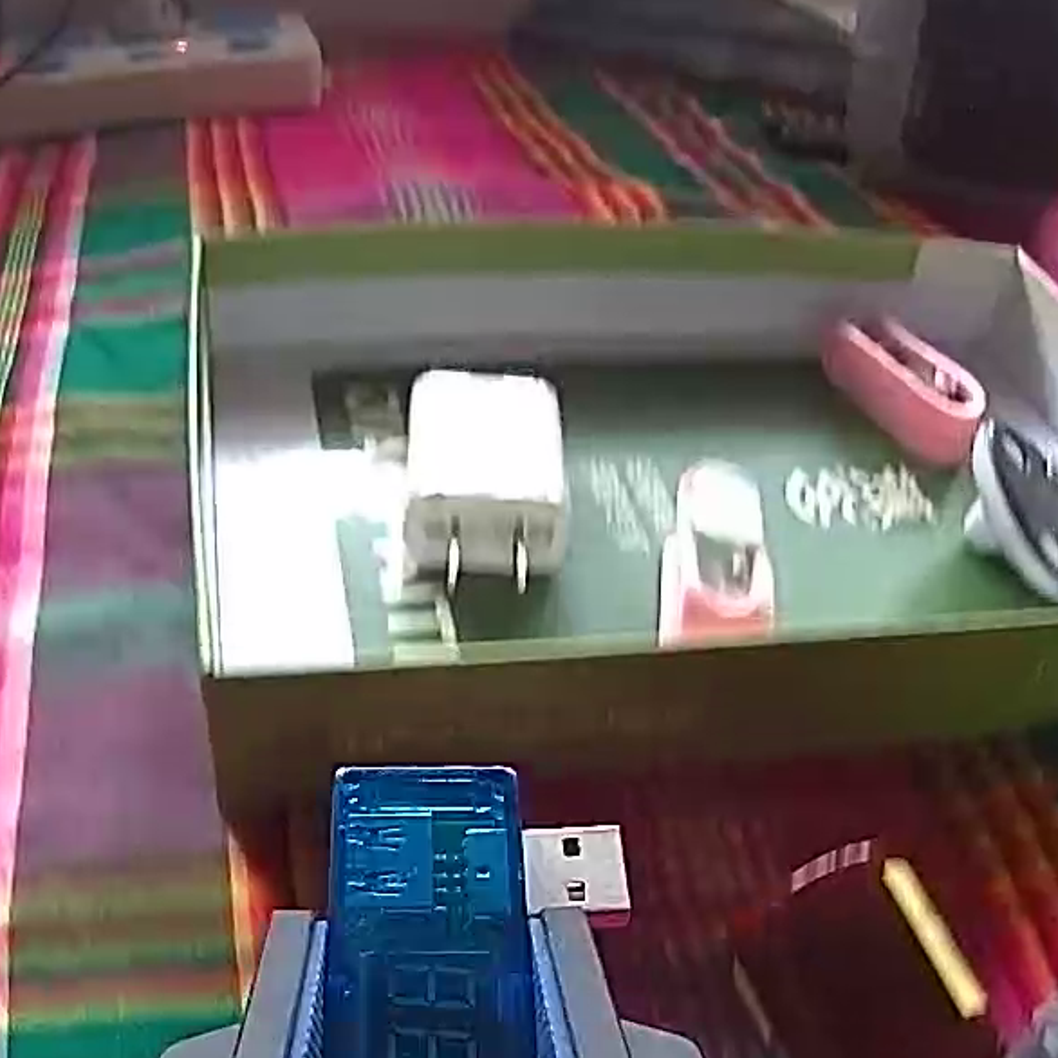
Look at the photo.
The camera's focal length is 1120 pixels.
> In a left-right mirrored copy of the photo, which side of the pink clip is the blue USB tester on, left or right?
Right.
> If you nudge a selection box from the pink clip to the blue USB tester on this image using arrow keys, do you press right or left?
Left.
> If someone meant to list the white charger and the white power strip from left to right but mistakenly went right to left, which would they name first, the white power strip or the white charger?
The white charger.
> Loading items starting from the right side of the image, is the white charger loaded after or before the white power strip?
Before.
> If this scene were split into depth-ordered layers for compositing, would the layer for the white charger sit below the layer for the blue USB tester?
Yes.
